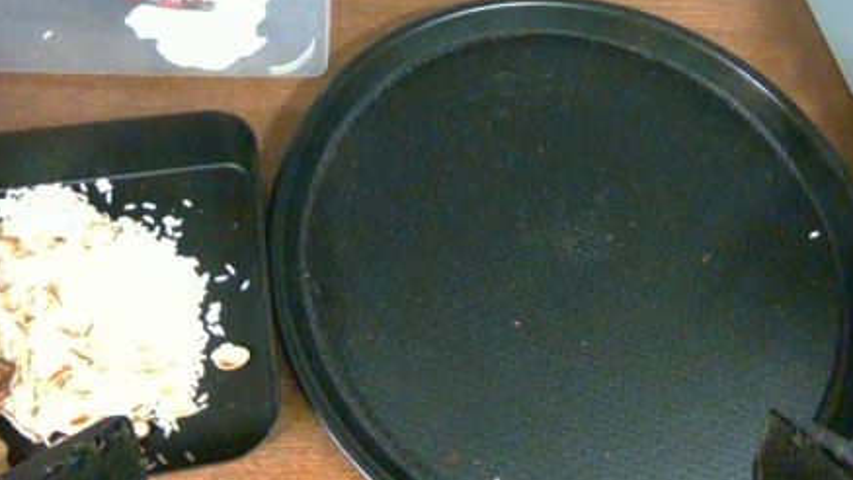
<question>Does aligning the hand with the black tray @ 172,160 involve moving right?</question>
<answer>no</answer>
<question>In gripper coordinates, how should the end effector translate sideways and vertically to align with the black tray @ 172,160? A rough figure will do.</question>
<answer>Go 6 inches to the left and 2 inches down.</answer>
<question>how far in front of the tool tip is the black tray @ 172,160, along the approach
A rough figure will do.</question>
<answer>Looks like 11 inches.</answer>
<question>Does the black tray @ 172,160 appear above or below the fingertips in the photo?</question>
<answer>The black tray @ 172,160 appears above the fingertips in the photo.</answer>
